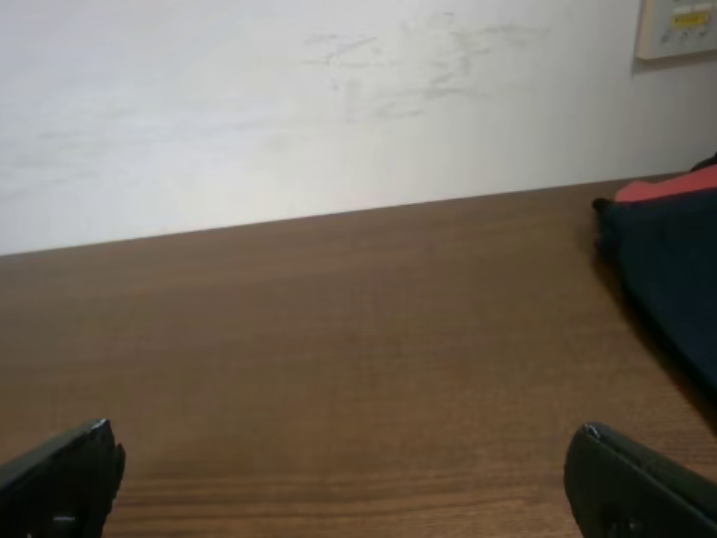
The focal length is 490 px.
How far forward along the gripper's axis does the navy garment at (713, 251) sit relative to the gripper's fingertips? 11.3 in
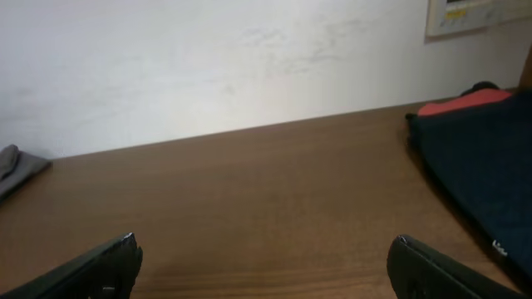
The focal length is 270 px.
How far forward along the gripper's axis does the navy garment at (471, 141) sit relative to the gripper's fingertips? 11.4 in
